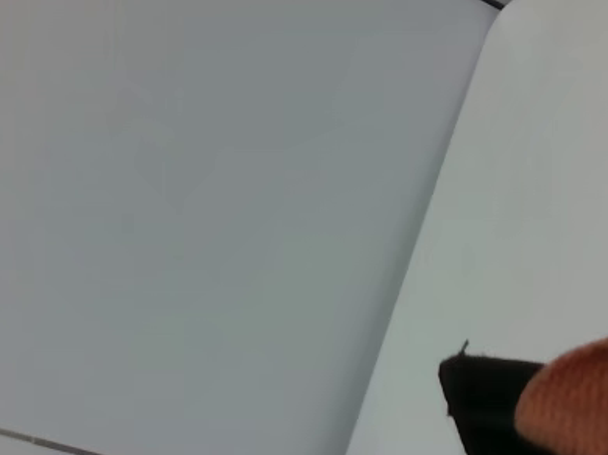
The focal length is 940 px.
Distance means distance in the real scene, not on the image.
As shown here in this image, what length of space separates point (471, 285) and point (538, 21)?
185 mm

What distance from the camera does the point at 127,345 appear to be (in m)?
0.611

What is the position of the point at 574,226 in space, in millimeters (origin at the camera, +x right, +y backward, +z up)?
(146, -514, 0)

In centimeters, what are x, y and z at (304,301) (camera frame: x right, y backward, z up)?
(0.1, -66.0, -5.2)

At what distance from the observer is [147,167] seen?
61.4 centimetres

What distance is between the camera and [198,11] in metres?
0.624

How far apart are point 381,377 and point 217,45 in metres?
0.254

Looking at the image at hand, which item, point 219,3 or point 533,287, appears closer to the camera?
point 533,287

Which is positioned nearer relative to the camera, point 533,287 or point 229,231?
point 533,287

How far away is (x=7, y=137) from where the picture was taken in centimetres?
58.1

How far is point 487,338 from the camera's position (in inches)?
21.77

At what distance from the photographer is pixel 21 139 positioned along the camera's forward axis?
584 mm

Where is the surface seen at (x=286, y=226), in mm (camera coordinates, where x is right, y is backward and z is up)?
(-12, -652, 1)

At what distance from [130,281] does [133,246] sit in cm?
2.2

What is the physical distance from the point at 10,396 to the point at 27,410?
0.014 metres

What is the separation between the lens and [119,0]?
60.5cm

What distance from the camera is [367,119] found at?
67.2 centimetres

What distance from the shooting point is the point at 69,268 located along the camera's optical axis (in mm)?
596

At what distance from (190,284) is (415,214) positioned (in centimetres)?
17.5

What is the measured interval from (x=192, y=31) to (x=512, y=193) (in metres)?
0.231
